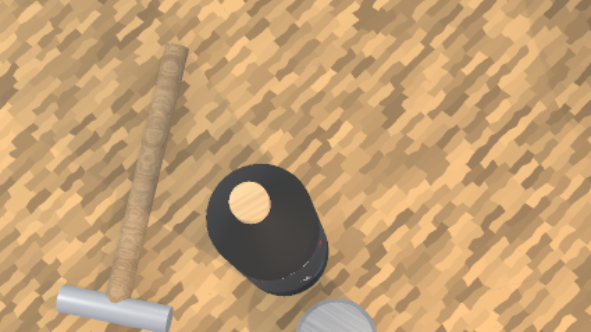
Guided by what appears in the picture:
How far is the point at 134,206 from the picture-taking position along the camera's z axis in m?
1.258

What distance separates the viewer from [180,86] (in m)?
1.289

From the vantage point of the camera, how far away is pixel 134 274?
1.253 m

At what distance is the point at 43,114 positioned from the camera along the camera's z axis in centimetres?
130.9

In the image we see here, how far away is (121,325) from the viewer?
49.69 inches

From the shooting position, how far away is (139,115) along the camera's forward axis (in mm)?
1301

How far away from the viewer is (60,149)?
1301mm
